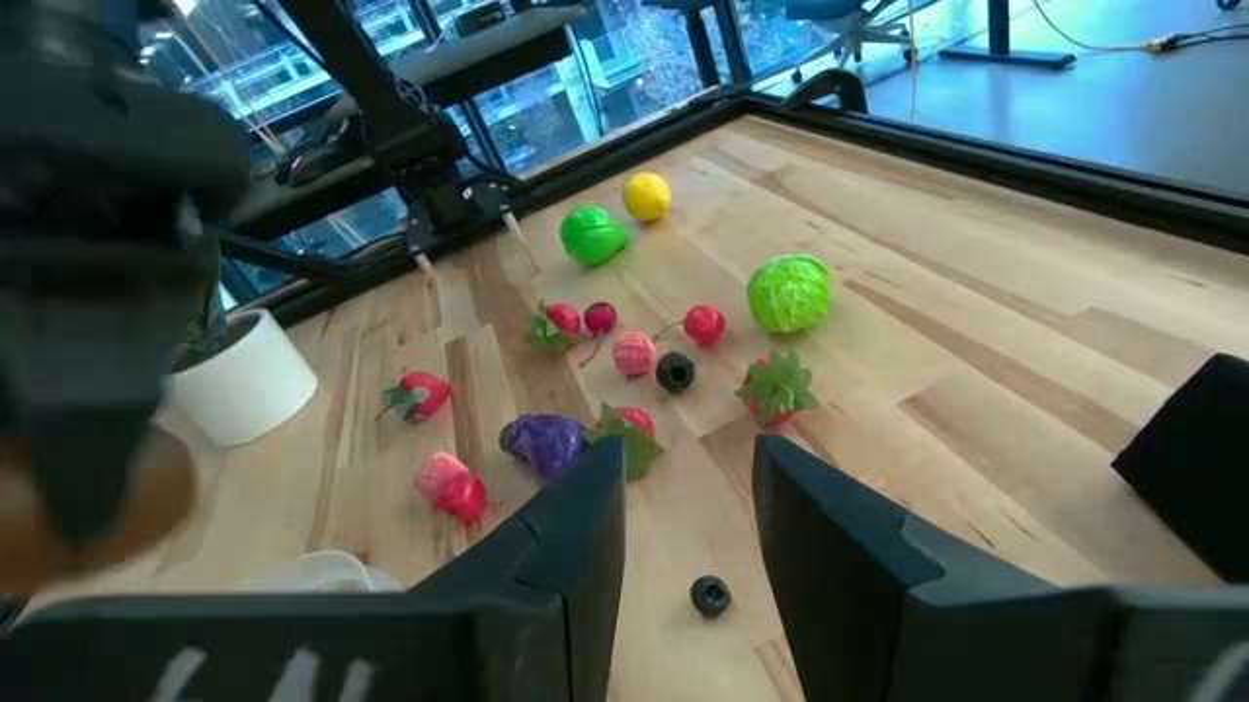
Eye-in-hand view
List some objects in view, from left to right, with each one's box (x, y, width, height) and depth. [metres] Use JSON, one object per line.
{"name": "red strawberry", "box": [383, 370, 70, 51], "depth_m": 0.435}
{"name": "red cherry", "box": [435, 472, 51, 53], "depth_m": 0.338}
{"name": "purple eggplant", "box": [500, 413, 87, 69], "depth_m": 0.334}
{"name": "red strawberry", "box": [527, 302, 55, 49], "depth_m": 0.441}
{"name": "red cherry", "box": [544, 304, 38, 33], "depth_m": 0.446}
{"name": "green lime", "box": [560, 205, 70, 62], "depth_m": 0.530}
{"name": "red cherry", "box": [584, 302, 35, 35], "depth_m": 0.451}
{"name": "yellow lemon", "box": [623, 172, 48, 50], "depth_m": 0.568}
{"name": "black olive", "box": [656, 351, 39, 43], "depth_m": 0.367}
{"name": "red cherry", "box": [683, 304, 43, 41], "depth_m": 0.391}
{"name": "black olive", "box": [691, 575, 41, 43], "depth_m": 0.253}
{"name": "red strawberry", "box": [736, 351, 82, 78], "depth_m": 0.311}

